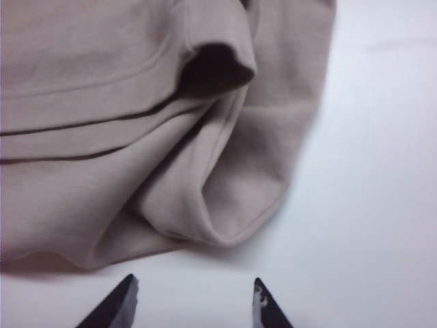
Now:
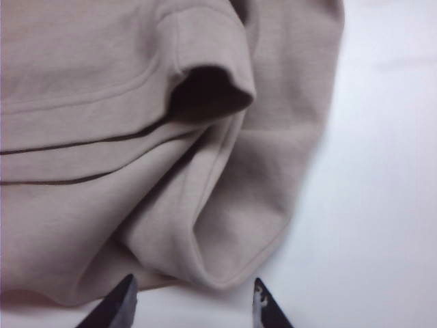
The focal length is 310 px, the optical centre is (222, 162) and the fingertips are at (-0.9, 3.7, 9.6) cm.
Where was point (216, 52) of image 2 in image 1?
[222, 31]
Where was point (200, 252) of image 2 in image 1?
[208, 211]
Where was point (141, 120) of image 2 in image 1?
[152, 98]
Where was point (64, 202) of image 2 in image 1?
[81, 175]
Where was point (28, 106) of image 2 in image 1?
[45, 89]
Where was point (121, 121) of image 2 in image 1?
[134, 101]
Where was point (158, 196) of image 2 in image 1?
[168, 166]
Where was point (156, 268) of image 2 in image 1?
[168, 230]
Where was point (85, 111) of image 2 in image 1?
[99, 93]
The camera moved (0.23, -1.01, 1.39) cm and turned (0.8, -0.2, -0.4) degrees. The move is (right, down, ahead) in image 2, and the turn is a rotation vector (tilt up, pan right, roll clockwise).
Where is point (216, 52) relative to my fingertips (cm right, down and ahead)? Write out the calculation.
Same point in image 1: (222, 31)
Lens distortion: small
Corrected for the turn = (222, 31) rotated by (-0.8, 0.2, 0.4) degrees = (224, 36)
Shift in y = 36 - 52 = -16 px
Pixels from centre = 36 - 162 = -126 px
Depth = (focal length · move down - pixels from centre · move ahead) / shift = (310 · (-1.01) - (-126) · 1.39) / (-16) = (-313.1 - (-175.14)) / (-16) = -137.96 / (-16) = 8.6 cm
Right of the camera = (x - centre x) · depth / focal length = (216 - 222) · 8.6 / 310 = -0.2 cm
Down from the camera = (y - centre y) · depth / focal length = (52 - 162) · 8.6 / 310 = -3.1 cm
Offset = (right, down, depth) - fingertips = (-0.2, -3.1, 8.6) - (-0.9, 3.7, 9.6) = (0.7, -6.8, -1.0) cm
Would the fingertips close on that exact spot? no
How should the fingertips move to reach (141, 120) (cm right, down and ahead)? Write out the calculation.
Same point in image 1: (152, 98)
Lens distortion: small
Corrected for the turn = (152, 98) rotated by (-0.8, 0.2, 0.4) degrees = (154, 102)
Shift in y = 102 - 120 = -18 px
Pixels from centre = 102 - 162 = -60 px
Depth = (focal length · move down - pixels from centre · move ahead) / shift = (310 · (-1.01) - (-60) · 1.39) / (-18) = (-313.1 - (-83.4)) / (-18) = -229.7 / (-18) = 12.8 cm
Right of the camera = (x - centre x) · depth / focal length = (141 - 222) · 12.8 / 310 = -3.3 cm
Down from the camera = (y - centre y) · depth / focal length = (120 - 162) · 12.8 / 310 = -1.7 cm
Offset = (right, down, depth) - fingertips = (-3.3, -1.7, 12.8) - (-0.9, 3.7, 9.6) = (-2.4, -5.4, 3.2) cm
Would the fingertips close on that exact spot? no
